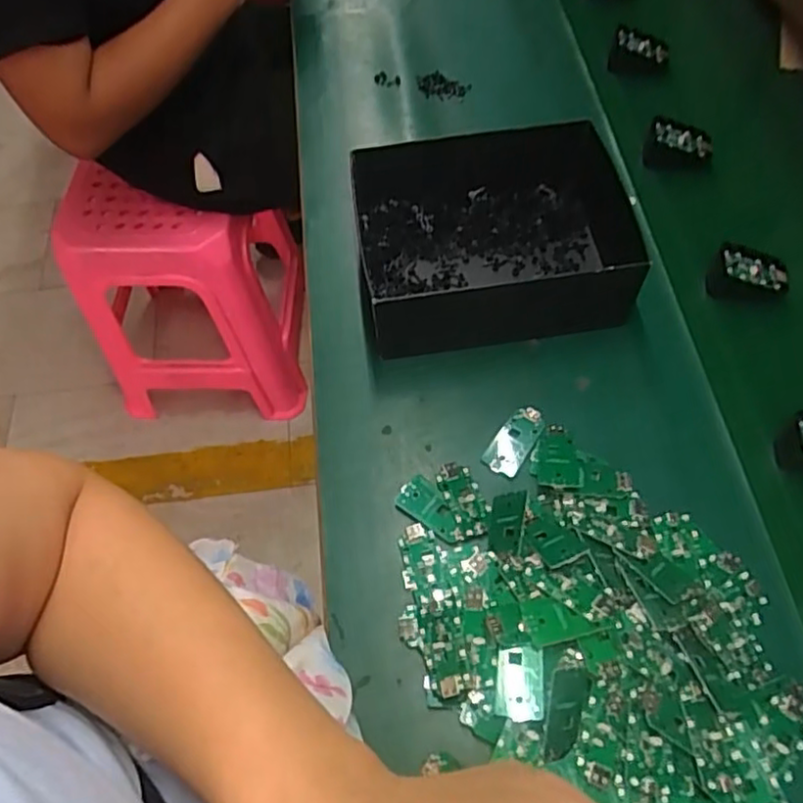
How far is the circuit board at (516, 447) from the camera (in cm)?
57.2
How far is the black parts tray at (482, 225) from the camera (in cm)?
63.7
